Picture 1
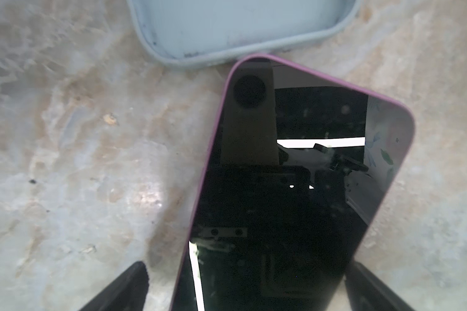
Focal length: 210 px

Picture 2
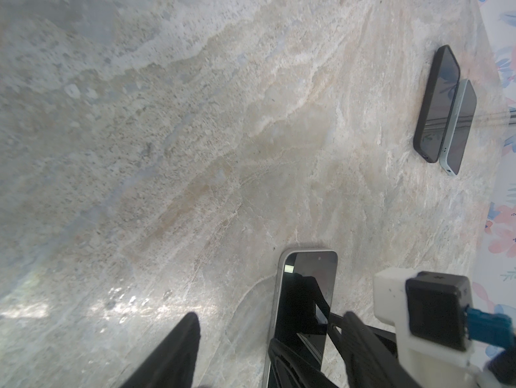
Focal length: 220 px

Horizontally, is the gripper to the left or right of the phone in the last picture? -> left
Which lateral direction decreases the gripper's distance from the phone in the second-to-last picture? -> right
